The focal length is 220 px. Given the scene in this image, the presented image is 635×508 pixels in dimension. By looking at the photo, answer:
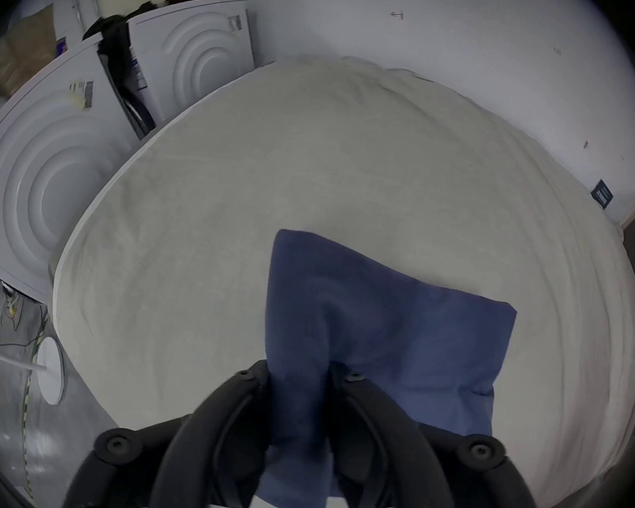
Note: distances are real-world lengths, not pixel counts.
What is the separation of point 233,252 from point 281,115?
0.945 feet

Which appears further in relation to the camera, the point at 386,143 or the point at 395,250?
the point at 386,143

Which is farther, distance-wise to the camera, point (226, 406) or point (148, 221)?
point (148, 221)

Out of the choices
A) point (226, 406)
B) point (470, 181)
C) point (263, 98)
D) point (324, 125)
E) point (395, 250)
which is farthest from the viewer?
point (263, 98)

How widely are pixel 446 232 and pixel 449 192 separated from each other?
0.073m

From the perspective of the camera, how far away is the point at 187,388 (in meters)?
0.147

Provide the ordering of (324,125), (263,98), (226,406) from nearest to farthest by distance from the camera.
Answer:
1. (226,406)
2. (324,125)
3. (263,98)

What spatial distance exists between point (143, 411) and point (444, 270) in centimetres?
34.4

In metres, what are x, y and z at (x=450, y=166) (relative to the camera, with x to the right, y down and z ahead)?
(0.212, -0.140, 0.291)

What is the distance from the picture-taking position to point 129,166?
29.8 centimetres

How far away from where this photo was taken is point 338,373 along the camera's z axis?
3.62 inches

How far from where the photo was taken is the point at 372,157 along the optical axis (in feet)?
0.945

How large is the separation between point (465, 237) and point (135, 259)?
40.8 cm

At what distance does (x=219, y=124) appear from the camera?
1.116 ft

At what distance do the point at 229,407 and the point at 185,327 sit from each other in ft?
0.495

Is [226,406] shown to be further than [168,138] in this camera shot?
No

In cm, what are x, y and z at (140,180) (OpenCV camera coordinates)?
(-29.3, -13.0, 27.4)

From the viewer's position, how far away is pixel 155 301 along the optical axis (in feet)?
0.606

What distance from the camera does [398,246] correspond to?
0.730 feet

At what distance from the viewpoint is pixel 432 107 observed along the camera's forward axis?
1.394 ft

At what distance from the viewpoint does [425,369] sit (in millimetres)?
156

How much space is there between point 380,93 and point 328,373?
0.582 meters

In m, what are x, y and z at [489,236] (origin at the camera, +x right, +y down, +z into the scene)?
(0.230, -0.026, 0.235)
